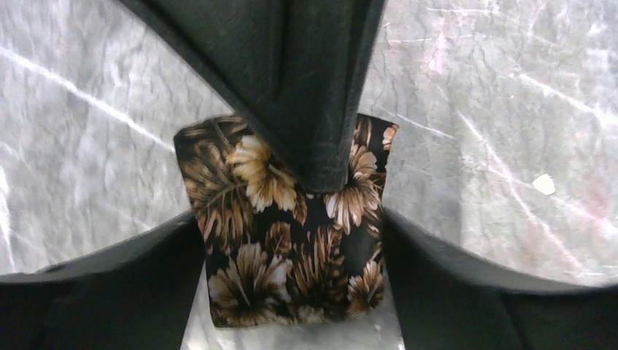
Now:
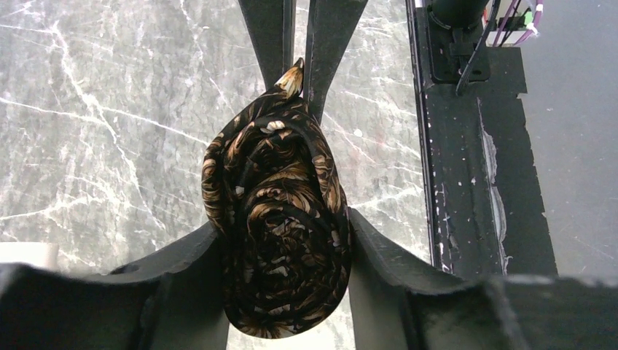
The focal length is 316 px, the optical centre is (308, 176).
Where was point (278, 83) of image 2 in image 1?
moved
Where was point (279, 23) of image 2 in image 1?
moved
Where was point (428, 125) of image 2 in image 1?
out of view
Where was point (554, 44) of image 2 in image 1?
out of view
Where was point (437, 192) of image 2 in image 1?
out of view
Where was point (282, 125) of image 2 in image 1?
moved
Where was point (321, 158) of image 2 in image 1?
moved
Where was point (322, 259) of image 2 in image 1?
moved
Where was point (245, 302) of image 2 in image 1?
moved
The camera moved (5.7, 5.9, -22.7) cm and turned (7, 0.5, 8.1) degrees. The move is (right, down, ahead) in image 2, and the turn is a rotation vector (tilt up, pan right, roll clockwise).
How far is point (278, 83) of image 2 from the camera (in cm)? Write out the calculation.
In image 1: it moved, so can't triangulate
Depth ≈ 11.4 cm
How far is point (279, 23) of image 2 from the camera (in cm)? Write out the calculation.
In image 1: it moved, so can't triangulate
Depth ≈ 9.9 cm
